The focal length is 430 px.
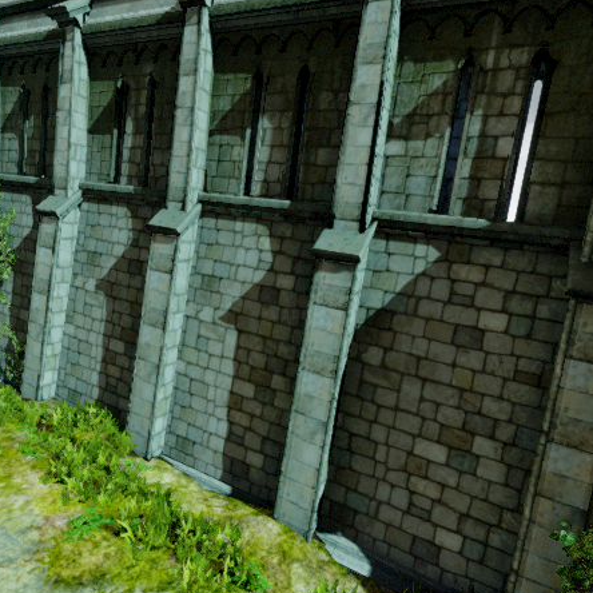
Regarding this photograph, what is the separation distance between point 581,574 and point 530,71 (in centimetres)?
677

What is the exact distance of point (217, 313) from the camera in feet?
28.5

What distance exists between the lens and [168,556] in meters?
6.26

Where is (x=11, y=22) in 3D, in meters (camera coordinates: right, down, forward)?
(-7.67, -7.37, 10.91)

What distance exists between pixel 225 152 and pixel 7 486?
727cm

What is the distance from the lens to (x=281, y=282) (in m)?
8.09

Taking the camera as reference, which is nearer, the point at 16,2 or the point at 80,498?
the point at 80,498

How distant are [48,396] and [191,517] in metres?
6.12

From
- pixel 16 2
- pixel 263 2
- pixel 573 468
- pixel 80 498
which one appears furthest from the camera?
pixel 16 2

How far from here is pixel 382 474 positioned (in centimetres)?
731

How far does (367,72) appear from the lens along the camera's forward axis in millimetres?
6843

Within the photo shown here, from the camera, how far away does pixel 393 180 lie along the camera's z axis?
7243 mm

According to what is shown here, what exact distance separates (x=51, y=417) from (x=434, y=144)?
31.2ft

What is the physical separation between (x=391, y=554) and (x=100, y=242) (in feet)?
29.2

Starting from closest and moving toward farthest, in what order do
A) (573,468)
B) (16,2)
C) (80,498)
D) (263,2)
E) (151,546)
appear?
(573,468)
(151,546)
(80,498)
(263,2)
(16,2)

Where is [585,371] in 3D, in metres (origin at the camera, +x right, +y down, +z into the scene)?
(3.71, 0.96, 5.76)

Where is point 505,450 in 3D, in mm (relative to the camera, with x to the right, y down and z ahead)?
(3083, 2283, 6584)

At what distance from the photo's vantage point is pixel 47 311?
10.1m

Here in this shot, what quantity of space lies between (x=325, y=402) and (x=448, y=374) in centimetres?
200

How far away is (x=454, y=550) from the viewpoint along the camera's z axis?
6.86 m

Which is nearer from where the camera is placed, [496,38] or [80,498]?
[496,38]

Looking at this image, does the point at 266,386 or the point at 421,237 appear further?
the point at 266,386

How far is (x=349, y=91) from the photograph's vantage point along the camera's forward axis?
23.1ft
